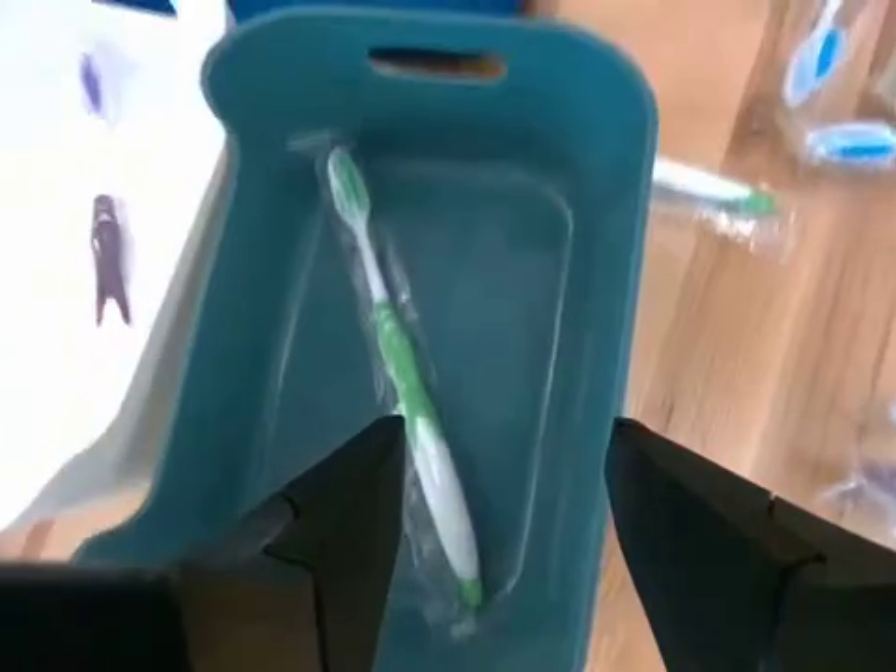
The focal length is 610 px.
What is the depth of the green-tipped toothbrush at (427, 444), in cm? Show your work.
Actual size ≈ 18.5 cm
Opposite edges: (333, 150), (479, 605)
Apparent size = √((479 − 333)² + (605 − 150)²) = 478 px
Depth = focal length × actual size ÷ apparent size = 610 × 18.5 ÷ 478 = 23.6 cm
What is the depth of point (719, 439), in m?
0.23
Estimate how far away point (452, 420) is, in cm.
23.8
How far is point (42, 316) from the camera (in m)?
0.27
